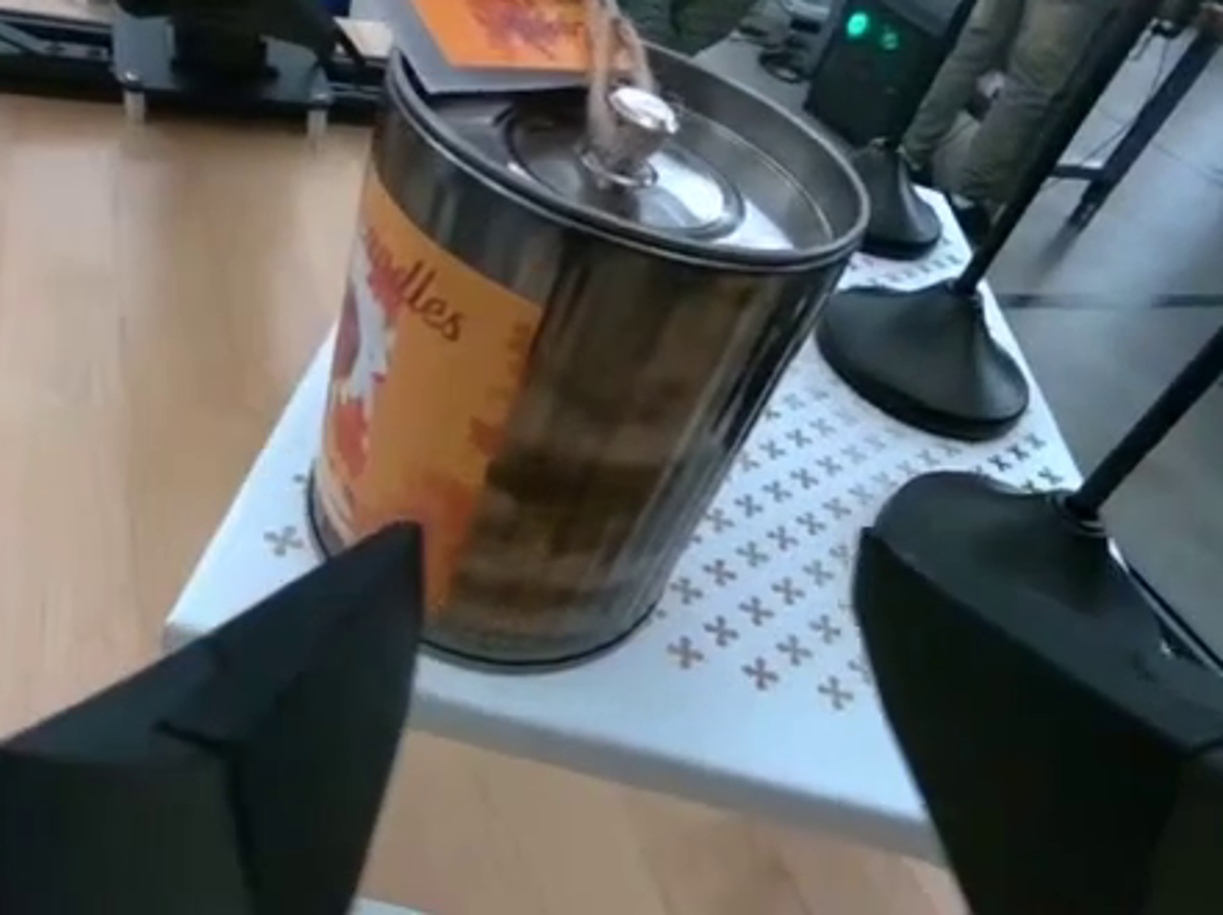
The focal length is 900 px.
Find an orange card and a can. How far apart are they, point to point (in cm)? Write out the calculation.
Orange card: pixel (500, 9), depth ~ 13.6 cm
Can: pixel (580, 300), depth ~ 11.4 cm
Difference in the image plane ~ 4.8 cm
Depth difference = 13.6 - 11.4 = 2.2 cm
Distance = sqrt(difference in the image plane**2 + depth difference**2) = sqrt(4.8**2 + 2.2**2) = 5.3 cm
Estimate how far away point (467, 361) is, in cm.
12.4
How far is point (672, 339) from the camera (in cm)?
11.9
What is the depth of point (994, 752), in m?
0.078
